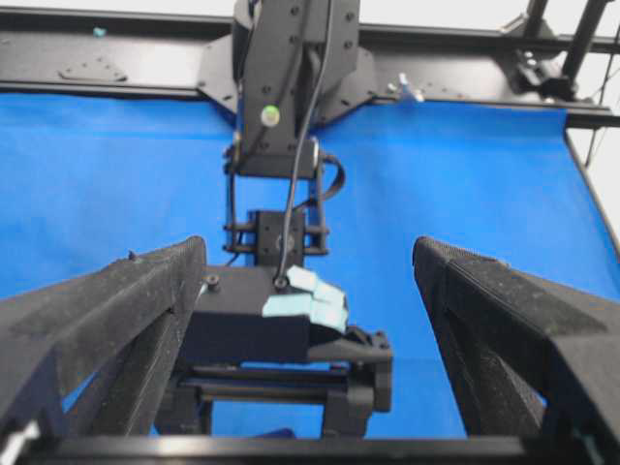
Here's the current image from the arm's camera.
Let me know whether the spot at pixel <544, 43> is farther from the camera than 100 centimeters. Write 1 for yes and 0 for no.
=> 0
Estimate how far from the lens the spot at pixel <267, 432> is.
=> 41.9 centimeters
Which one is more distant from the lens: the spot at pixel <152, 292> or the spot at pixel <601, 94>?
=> the spot at pixel <601, 94>
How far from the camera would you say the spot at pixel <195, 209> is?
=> 56.3 centimeters
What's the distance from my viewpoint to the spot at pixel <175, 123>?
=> 64.2 centimeters
